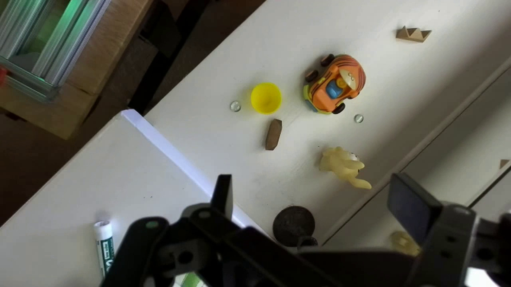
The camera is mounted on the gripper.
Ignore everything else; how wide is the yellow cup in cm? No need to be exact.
6
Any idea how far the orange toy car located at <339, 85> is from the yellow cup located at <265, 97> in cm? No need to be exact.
15
